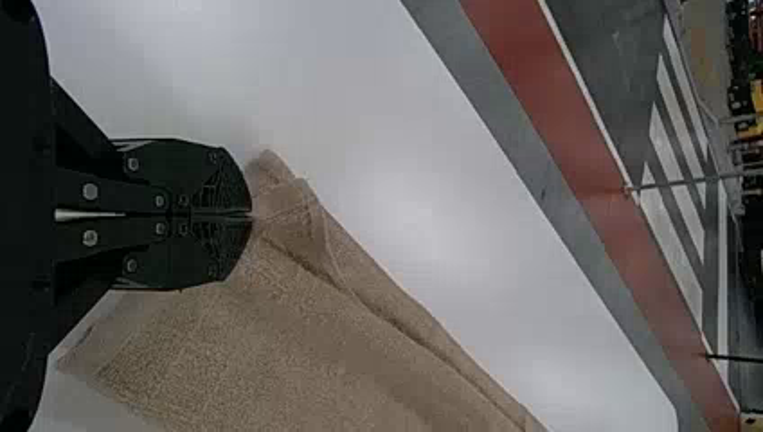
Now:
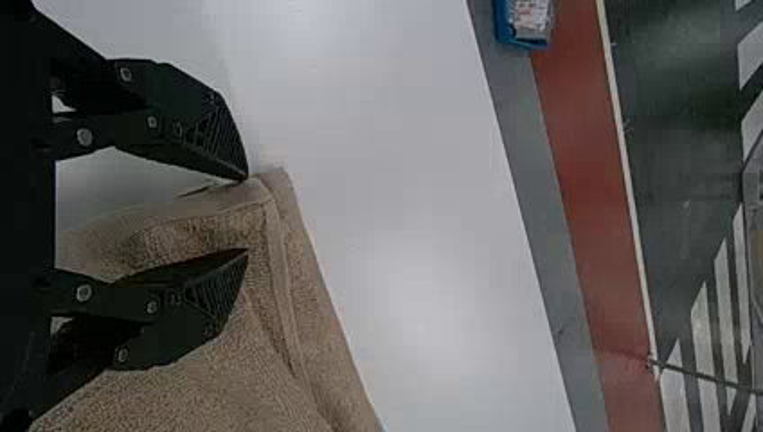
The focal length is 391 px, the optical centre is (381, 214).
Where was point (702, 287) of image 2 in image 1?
[653, 107]
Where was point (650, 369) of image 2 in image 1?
[630, 197]
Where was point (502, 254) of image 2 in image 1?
[458, 129]
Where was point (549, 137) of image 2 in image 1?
[470, 19]
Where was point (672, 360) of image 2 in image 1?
[645, 181]
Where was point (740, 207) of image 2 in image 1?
[666, 19]
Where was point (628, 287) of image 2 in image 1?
[588, 131]
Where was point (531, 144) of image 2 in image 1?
[456, 33]
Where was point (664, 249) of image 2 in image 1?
[609, 84]
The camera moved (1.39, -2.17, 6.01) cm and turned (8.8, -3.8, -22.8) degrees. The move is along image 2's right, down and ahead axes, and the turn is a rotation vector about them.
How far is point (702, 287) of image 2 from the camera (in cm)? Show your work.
Same point in image 1: (653, 107)
Lens distortion: small
Without the rotation = (653, 107) rotated by (-8.8, 3.8, 22.8) degrees = (700, 286)
Disparity in x = 700 - 702 = -2 px, too small to triangulate
Depth by eye ≈ 394.0 cm
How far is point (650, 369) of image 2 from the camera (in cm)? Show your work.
Same point in image 1: (630, 197)
Lens distortion: small
Without the rotation = (630, 197) rotated by (-8.8, 3.8, 22.8) degrees = (648, 367)
Disparity in x = 648 - 650 = -2 px, too small to triangulate
Depth by eye ≈ 304.8 cm
